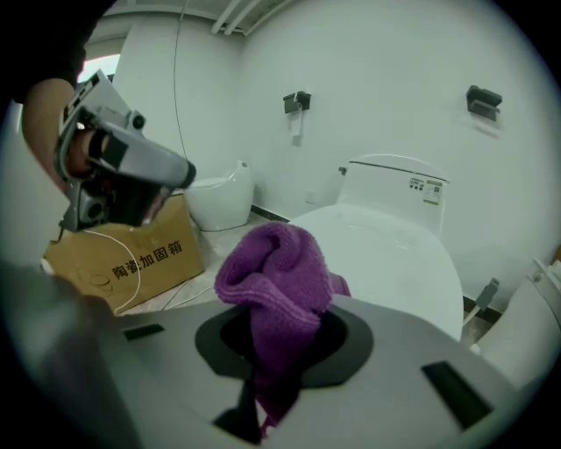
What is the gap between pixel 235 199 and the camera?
3.628ft

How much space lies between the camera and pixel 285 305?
66mm

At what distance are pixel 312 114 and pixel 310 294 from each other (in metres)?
1.079

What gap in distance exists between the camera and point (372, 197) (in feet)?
1.376

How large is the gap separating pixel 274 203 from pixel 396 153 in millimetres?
1056

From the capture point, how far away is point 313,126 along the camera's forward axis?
792mm

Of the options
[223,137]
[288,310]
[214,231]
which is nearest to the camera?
[288,310]

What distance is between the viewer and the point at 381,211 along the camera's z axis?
0.400 metres

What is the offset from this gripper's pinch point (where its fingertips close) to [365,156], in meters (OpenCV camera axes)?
(0.312, -0.301, 0.308)

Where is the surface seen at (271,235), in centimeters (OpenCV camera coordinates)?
(-0.7, 0.7, 8.0)

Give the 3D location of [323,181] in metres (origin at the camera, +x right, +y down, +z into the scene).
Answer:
(0.282, -0.290, 0.885)

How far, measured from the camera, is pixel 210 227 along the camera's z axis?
3.665ft

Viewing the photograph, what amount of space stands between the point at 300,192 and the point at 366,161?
2.175ft

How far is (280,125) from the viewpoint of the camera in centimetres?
97.6

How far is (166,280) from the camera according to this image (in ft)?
1.748

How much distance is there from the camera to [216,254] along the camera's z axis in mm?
861

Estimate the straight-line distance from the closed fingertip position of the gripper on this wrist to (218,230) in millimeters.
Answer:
1203

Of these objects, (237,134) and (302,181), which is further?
(237,134)

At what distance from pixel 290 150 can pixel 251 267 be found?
110.7 centimetres

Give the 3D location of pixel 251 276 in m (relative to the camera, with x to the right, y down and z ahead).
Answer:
(-0.020, 0.033, 0.077)

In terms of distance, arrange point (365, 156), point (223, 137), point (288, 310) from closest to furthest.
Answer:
point (288, 310)
point (365, 156)
point (223, 137)

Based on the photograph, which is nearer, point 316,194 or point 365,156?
point 365,156

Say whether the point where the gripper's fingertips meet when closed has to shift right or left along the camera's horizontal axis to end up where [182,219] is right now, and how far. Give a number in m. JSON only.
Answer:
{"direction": "left", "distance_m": 0.455}

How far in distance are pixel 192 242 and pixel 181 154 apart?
1251 millimetres

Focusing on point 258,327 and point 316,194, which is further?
point 316,194

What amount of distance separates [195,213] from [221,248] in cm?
42.3

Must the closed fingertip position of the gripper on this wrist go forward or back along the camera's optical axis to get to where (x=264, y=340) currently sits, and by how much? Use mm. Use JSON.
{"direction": "back", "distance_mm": 39}
